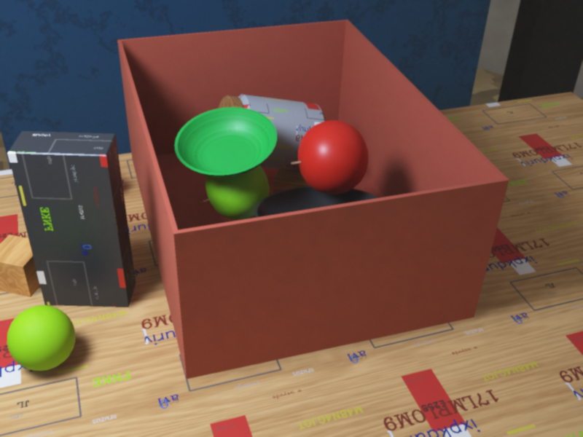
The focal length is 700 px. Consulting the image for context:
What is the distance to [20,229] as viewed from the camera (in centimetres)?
82.4

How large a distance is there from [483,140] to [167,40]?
473mm

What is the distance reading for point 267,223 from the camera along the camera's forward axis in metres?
0.57

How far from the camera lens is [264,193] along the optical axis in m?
0.75

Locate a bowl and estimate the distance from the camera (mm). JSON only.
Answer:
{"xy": [226, 142], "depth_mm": 756}

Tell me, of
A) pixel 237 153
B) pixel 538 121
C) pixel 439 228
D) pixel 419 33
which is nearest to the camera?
pixel 439 228

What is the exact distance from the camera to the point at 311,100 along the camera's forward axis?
98.1 centimetres

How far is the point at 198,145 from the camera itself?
0.75m

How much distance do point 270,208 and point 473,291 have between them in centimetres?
22.6

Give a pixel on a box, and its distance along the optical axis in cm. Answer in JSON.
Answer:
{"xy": [75, 216], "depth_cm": 65.4}

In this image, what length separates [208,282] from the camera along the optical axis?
1.932 ft

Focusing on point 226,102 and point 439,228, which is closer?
point 439,228

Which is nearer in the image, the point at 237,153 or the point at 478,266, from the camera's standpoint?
the point at 478,266

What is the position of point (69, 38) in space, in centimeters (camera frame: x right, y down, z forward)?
(-36.1, -29.2, 114.2)

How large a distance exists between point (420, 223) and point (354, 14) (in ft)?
2.48

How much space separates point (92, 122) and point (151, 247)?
0.52 meters

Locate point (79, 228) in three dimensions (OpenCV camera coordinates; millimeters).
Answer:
(-200, 9, 662)

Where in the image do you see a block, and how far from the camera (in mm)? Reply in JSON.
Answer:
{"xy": [17, 266], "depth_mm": 708}

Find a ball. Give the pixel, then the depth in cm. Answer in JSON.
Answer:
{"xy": [41, 337], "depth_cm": 61.8}

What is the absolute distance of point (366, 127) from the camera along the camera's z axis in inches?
36.00

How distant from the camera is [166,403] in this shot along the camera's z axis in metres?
0.63
